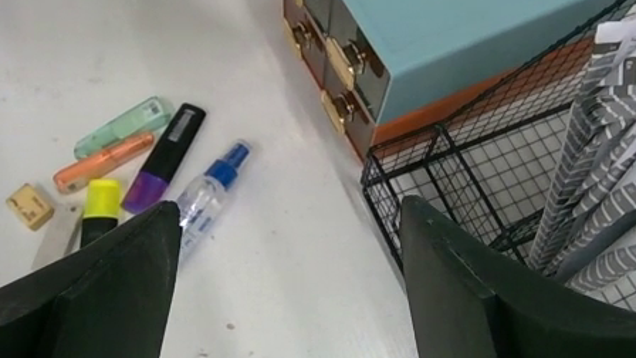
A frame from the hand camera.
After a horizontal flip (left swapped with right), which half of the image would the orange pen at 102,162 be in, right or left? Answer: right
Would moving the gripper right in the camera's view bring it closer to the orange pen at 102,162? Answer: no
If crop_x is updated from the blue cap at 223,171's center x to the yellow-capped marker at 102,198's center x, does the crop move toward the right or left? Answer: left
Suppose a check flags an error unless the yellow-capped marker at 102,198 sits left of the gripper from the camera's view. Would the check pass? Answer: yes
